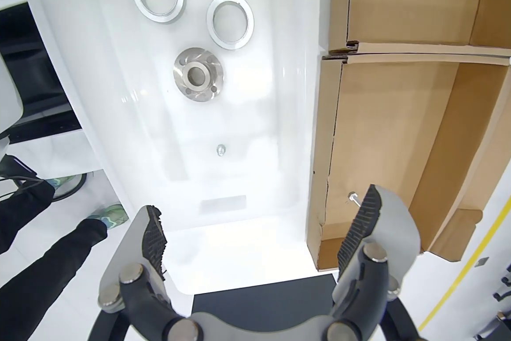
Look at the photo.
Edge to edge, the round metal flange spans 5.6 cm.
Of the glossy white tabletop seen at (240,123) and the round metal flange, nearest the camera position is the round metal flange.
